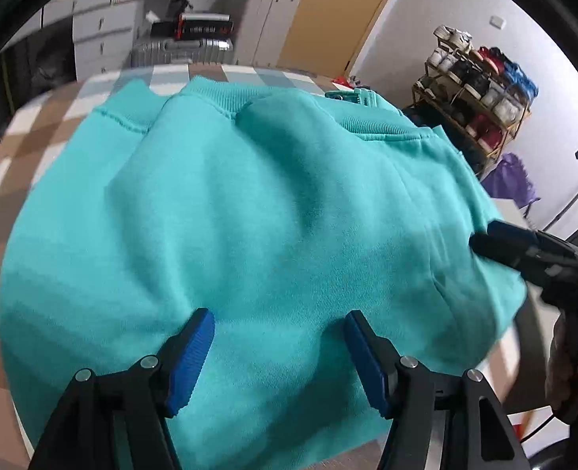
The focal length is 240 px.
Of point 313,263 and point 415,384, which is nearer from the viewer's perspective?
point 415,384

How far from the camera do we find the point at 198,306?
0.344ft

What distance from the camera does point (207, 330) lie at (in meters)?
0.094

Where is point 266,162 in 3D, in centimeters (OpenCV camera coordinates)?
(-1.3, -4.4, 14.3)

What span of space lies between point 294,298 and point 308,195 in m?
0.056

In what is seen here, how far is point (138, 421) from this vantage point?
0.040m

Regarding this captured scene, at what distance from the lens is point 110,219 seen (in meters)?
0.104

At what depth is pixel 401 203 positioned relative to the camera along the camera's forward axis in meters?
0.154

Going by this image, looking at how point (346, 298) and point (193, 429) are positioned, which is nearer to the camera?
point (193, 429)

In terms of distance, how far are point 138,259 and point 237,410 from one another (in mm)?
83

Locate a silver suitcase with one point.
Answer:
(184, 50)

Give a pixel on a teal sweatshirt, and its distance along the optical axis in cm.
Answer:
(263, 221), 12.5 cm

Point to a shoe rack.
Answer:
(476, 90)

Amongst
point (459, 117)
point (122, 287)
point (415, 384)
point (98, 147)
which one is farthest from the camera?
point (459, 117)

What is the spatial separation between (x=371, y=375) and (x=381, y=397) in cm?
1.2

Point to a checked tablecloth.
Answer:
(14, 141)

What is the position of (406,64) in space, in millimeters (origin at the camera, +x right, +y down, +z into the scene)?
(850, -1240, 1282)

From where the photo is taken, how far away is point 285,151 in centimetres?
14.3

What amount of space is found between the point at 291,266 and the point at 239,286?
0.090 ft

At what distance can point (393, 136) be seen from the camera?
0.655 feet

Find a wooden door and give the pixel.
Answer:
[330,23]
